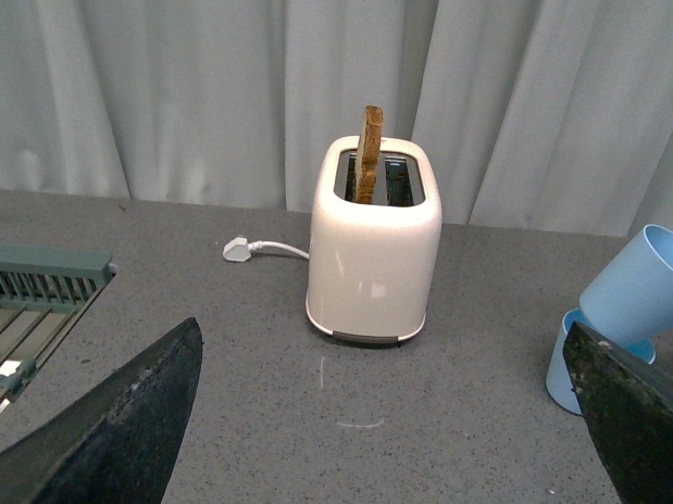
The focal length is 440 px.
please estimate depth for the surface at x=249, y=412
Measure in inches. No need to be exact. Say it as you would aloud. -> sixteen inches
Roughly how far is the surface at x=249, y=412 from the surface at x=70, y=96 in the actual scene? Measure in inches. No need to be exact. Say it as you would aloud. -> twenty-two inches
Looking at this photo, what's the depth of the surface at x=263, y=251? Measure in inches. No need to be exact. Say it as you would aloud. -> twenty-four inches
